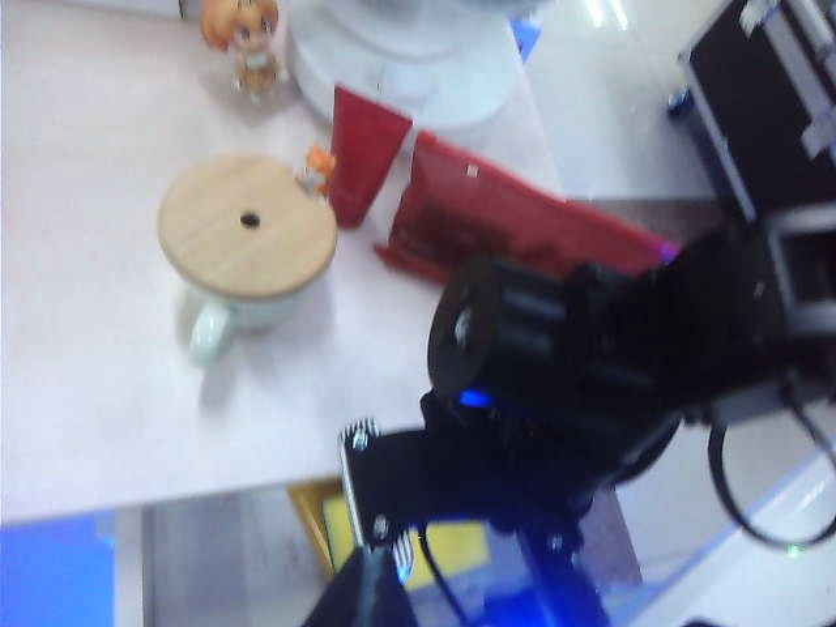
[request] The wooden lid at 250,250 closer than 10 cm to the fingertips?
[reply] no
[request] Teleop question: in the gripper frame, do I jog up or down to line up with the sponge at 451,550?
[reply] To aim directly at the sponge at 451,550, the end effector must shift, in its own frame, down.
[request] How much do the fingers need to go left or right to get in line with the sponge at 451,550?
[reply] Around 2.2 cm to the right.
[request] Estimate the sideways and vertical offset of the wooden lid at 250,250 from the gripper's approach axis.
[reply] The gripper should go 10.0 cm to the left and 5.8 cm down.
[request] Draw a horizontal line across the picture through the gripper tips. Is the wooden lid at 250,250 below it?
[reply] No.
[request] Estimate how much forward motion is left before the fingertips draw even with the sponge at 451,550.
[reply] 21.6 cm more.
